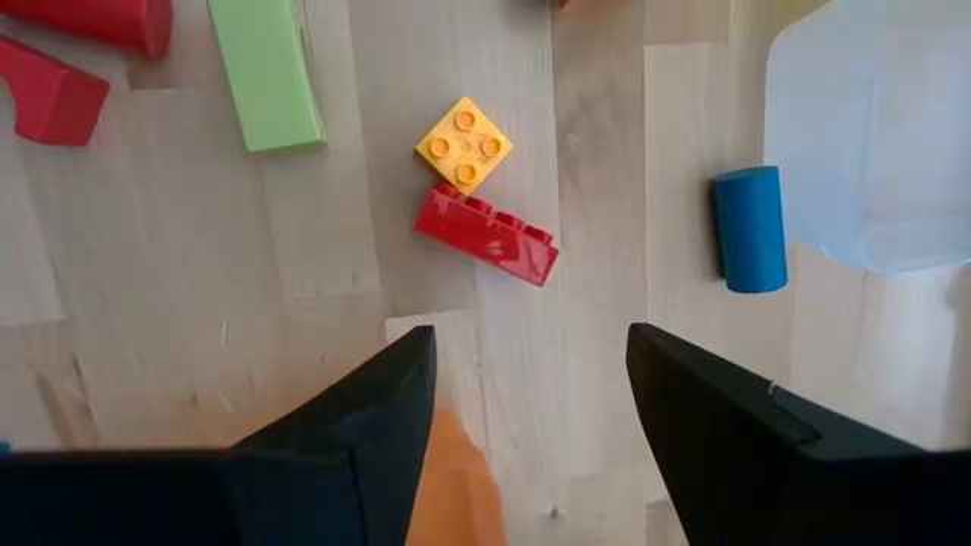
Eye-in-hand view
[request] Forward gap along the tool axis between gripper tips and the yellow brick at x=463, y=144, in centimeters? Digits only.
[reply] 13
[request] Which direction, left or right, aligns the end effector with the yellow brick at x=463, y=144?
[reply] left
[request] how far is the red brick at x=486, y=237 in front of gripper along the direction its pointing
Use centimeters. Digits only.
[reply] 11
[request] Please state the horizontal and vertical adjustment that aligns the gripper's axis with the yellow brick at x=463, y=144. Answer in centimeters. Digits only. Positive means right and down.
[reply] [-2, -3]
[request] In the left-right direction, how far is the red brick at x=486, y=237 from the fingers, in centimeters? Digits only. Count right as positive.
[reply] -1
